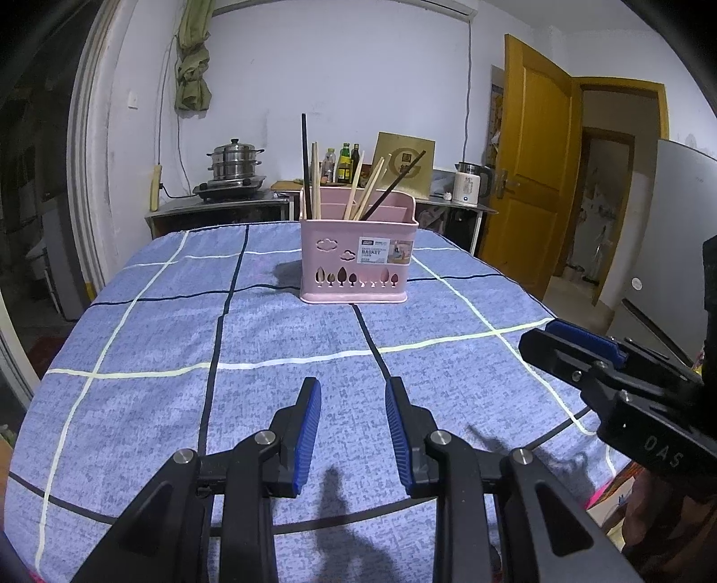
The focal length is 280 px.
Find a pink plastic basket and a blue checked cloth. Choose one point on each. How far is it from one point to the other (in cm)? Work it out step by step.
Pink plastic basket: at (352, 262), depth ≈ 33.9 cm
Blue checked cloth: at (128, 389), depth ≈ 19.1 cm
Difference across the image ≈ 25.6 cm
Depth difference = 33.9 - 19.1 = 14.8 cm
Straight-line distance = √(difference across the image² + depth difference²) = √(25.6² + 14.8²) = 29.6 cm
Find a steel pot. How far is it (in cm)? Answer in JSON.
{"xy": [235, 160], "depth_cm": 111.9}
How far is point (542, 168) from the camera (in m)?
1.30
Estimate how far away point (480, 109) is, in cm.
137.3
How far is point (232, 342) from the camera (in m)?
0.27
